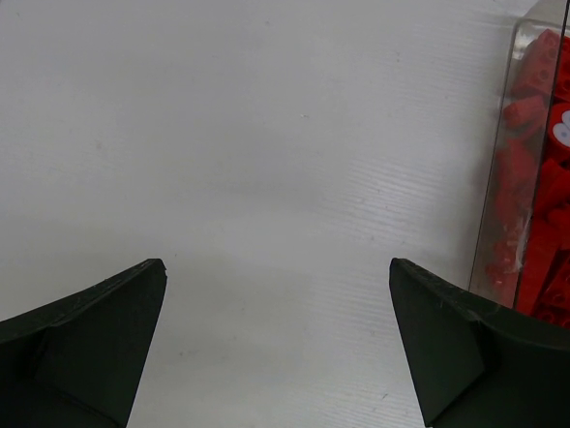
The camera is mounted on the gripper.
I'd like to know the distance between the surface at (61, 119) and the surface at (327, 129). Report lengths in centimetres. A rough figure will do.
20
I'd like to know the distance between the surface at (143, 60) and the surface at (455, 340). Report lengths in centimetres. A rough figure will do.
29
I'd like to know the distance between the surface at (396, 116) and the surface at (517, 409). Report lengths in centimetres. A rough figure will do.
24
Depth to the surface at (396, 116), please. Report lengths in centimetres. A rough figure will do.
28
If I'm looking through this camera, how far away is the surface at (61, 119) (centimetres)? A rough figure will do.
29
